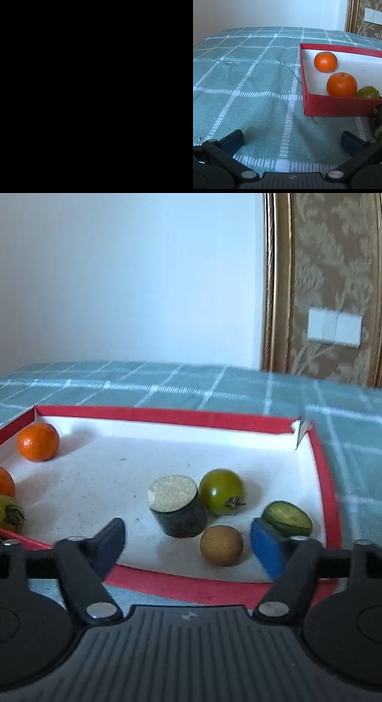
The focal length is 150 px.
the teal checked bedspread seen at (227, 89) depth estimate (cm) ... 22
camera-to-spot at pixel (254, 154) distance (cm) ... 14
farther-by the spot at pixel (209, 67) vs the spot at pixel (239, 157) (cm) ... 15
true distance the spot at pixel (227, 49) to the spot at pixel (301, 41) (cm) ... 22
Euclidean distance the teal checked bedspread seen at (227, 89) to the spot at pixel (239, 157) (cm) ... 12
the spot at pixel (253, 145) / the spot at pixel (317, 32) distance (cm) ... 51
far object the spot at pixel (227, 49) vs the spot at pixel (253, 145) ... spot at pixel (227, 49)
